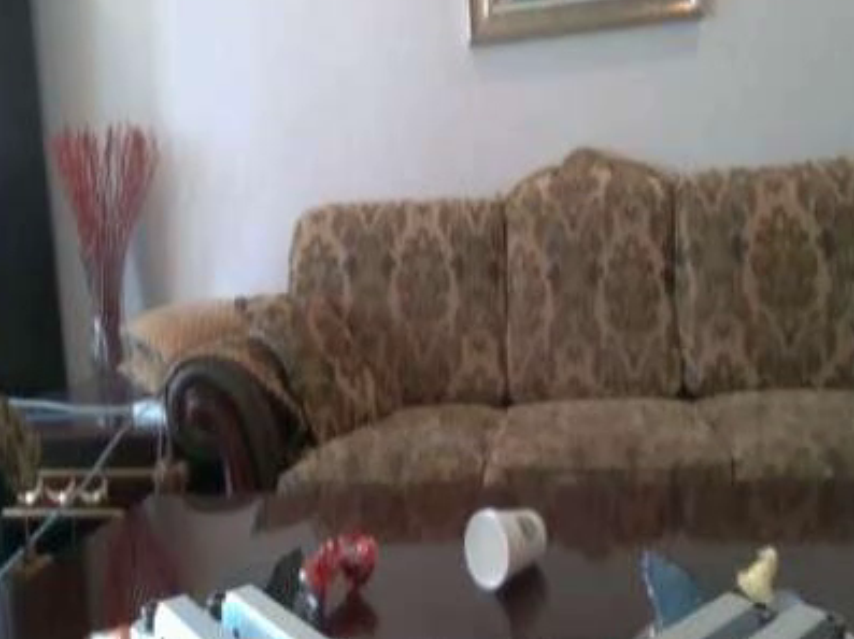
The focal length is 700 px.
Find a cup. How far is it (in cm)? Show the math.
Pixel: (504, 541)
Endpoints: (465, 549), (545, 549)
Size in pixels = 545 - 465 = 80 px
Actual size ≈ 10.8 cm
Depth = focal length × actual size / size in pixels = 700 × 10.8 / 80 = 94.5 cm
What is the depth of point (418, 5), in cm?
257.2
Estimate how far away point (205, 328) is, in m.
2.342
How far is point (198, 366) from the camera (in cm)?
186.7
